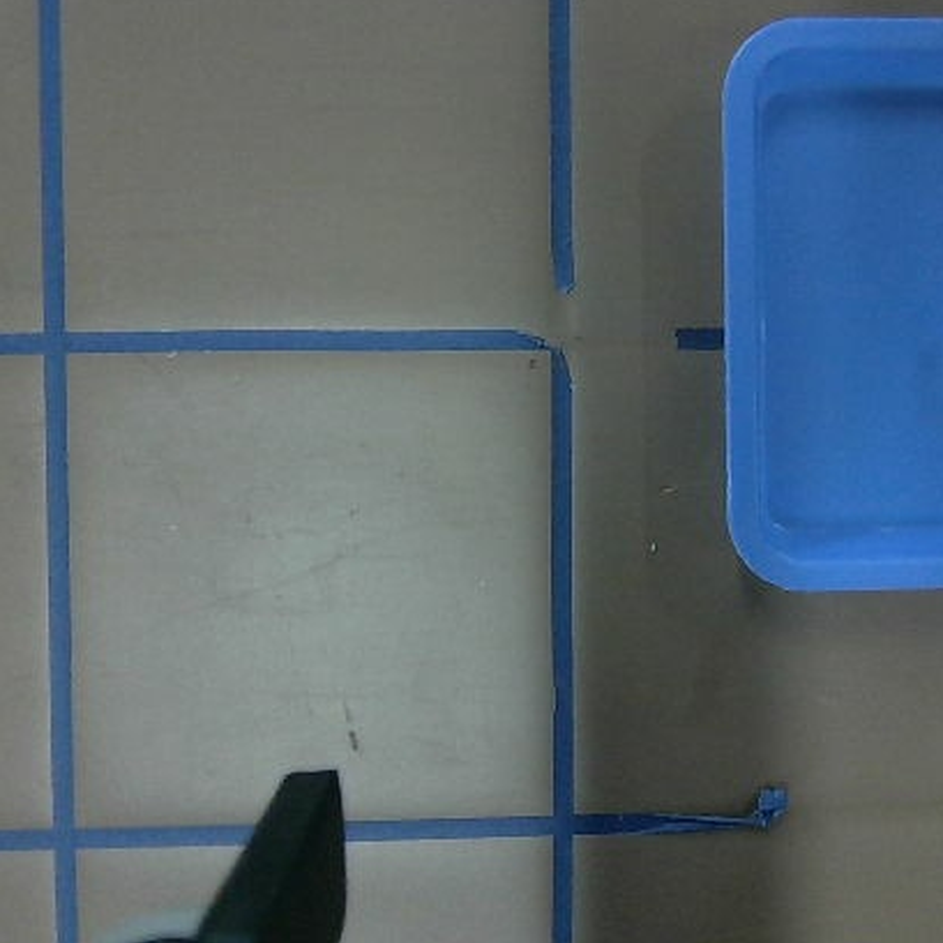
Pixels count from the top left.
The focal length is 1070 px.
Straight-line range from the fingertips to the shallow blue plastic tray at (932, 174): 17.1 in.
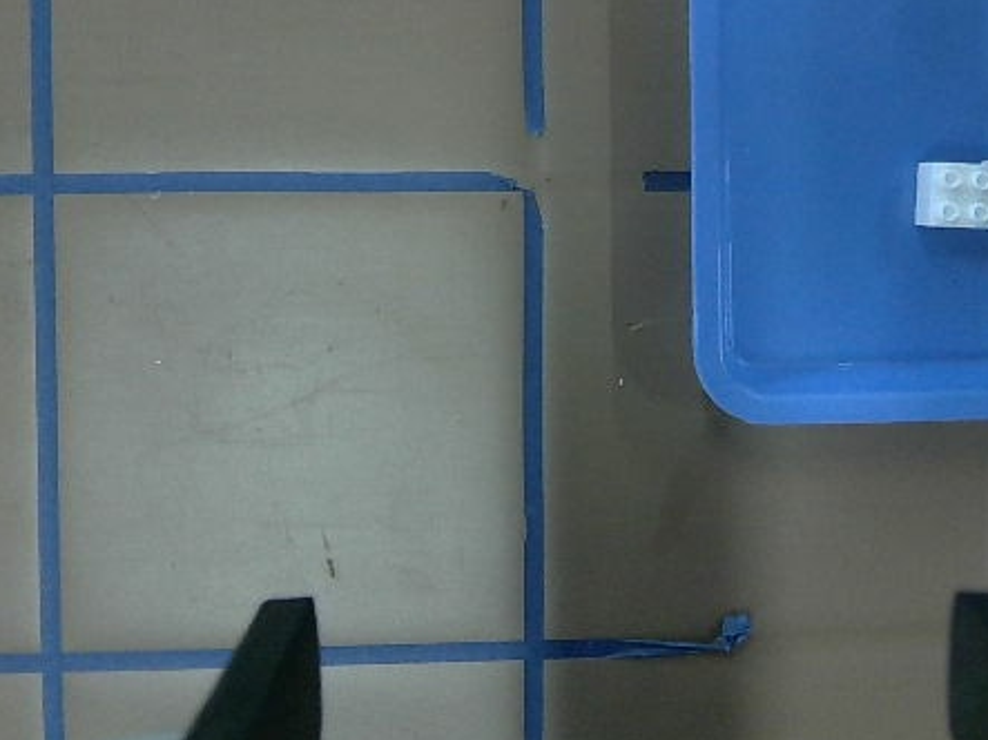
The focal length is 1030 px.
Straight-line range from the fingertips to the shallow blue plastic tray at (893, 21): 17.1 in.
